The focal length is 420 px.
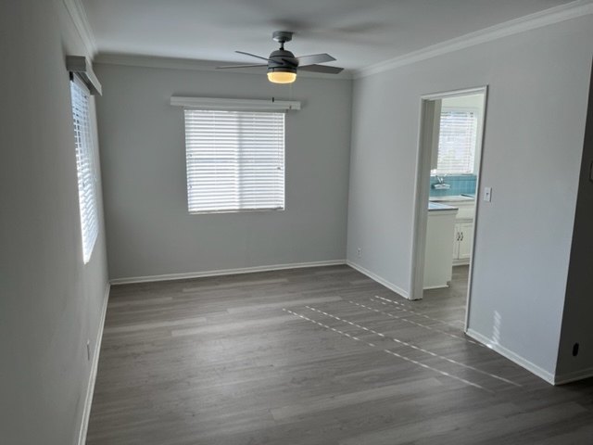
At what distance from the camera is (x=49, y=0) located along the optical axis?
212 cm

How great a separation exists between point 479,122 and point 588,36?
12.7 feet

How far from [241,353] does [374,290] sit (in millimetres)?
2058

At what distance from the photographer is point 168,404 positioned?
276 cm

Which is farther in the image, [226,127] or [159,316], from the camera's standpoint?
[226,127]

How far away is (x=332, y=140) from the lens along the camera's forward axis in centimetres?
564

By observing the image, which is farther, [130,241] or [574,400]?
[130,241]

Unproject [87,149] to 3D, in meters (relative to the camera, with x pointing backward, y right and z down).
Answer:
(-3.59, -1.77, -0.62)

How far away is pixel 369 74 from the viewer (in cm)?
518

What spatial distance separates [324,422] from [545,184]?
7.26 feet

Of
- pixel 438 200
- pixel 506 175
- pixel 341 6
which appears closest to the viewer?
pixel 341 6

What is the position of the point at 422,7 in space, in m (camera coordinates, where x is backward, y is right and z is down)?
(-2.79, 0.83, -1.41)

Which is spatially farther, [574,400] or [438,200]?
[438,200]

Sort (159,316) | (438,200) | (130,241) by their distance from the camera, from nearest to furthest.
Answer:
(159,316) < (130,241) < (438,200)

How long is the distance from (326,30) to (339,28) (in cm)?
11

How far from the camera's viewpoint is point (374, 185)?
17.2 feet

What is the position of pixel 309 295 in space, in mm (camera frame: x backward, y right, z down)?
(-4793, 152, 823)

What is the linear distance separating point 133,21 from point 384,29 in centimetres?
193

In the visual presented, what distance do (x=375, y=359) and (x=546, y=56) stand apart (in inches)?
99.8

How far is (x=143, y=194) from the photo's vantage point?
4.94m

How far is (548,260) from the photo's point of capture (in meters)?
2.99

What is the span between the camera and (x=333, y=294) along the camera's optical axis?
4.83 meters

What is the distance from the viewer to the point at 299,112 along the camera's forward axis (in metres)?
5.43
